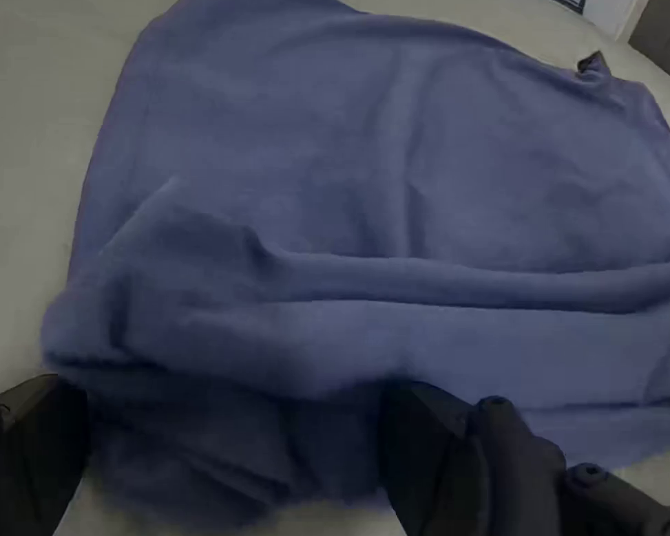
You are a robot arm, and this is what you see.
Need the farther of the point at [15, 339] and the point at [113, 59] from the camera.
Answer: point at [113, 59]
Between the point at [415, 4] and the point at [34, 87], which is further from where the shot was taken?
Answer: point at [415, 4]
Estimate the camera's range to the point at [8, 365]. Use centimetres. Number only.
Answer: 8.9
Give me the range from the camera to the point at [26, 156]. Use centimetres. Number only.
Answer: 12.5
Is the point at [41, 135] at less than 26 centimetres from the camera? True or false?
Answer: true
